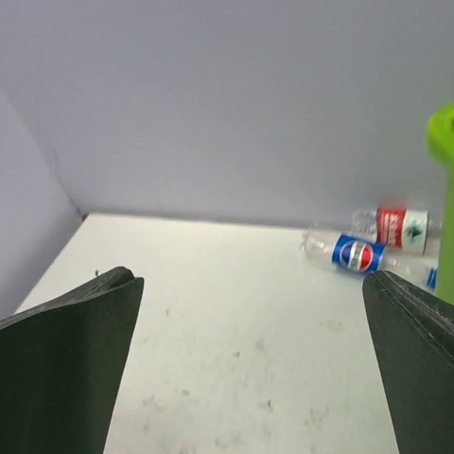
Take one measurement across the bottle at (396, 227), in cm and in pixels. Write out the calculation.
Real size ~ 6.3 cm
Edges: (394, 246), (398, 209)
Size in pixels = sqrt((398 - 394)**2 + (246 - 209)**2) = 37 px
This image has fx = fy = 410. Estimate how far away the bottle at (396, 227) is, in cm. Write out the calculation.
Depth = focal length * real size / size in pixels = 410 * 6.3 / 37 = 69.8 cm
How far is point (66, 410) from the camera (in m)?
0.09
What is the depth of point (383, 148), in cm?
64.9
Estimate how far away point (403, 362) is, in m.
0.11
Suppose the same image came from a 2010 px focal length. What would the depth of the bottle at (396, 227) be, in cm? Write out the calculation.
Depth = focal length * real size / size in pixels = 2010 * 6.3 / 37 = 342.2 cm
